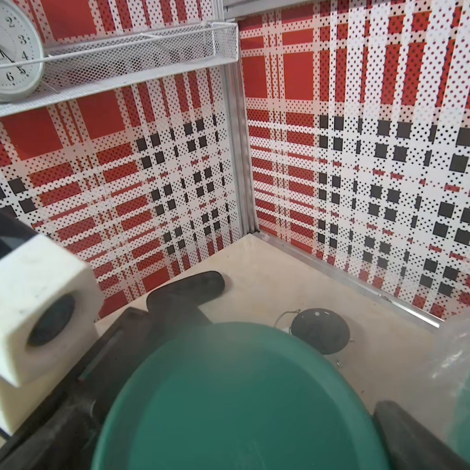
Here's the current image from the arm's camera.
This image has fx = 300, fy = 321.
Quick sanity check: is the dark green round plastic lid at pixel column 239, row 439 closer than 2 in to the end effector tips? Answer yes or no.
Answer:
Yes
